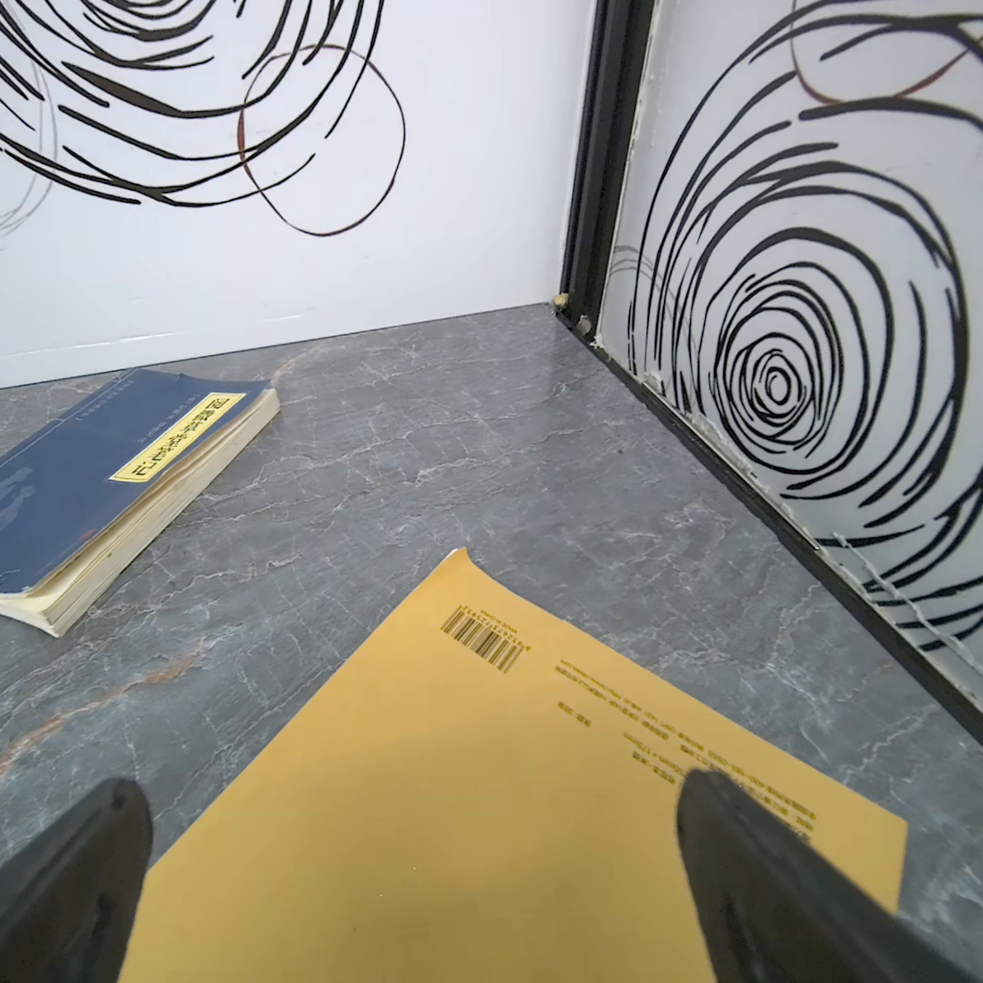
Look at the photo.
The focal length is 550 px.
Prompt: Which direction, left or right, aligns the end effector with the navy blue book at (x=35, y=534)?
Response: left

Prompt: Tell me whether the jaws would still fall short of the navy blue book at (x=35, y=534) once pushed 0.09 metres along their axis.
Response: yes

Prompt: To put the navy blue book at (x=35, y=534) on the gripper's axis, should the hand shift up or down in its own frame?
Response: down

